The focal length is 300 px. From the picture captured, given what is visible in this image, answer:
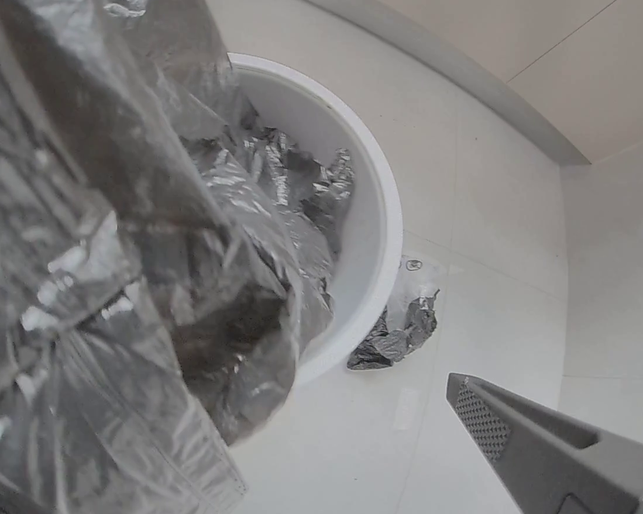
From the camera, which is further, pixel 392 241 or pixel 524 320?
pixel 524 320

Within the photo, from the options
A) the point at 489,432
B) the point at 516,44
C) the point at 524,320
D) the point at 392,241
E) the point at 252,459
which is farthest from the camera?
the point at 524,320

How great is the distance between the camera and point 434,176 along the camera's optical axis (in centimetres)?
57.4

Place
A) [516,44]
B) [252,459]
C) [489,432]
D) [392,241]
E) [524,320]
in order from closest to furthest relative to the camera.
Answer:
[489,432]
[392,241]
[252,459]
[516,44]
[524,320]

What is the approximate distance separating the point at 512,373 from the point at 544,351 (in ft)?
0.459

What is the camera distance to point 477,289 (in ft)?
1.872

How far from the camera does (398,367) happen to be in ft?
1.558

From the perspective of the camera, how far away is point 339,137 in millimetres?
225

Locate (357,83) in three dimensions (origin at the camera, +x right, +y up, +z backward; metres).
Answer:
(0.077, 0.342, -0.544)

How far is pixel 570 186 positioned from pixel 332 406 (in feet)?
3.022

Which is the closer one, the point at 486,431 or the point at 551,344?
the point at 486,431

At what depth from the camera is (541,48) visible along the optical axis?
17.77 inches

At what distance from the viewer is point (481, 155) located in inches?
25.62

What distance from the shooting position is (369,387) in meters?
0.450

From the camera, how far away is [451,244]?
1.842 ft

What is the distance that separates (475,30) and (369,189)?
21.33 inches

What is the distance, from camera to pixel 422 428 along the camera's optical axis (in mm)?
474

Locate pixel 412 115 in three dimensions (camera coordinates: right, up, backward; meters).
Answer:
(0.195, 0.294, -0.584)

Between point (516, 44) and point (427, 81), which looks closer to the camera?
point (516, 44)

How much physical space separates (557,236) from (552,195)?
0.127m

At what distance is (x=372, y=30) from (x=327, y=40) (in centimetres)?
14.2

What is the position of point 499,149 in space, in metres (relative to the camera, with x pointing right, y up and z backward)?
(0.461, 0.264, -0.687)

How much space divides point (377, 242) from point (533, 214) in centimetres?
70.6
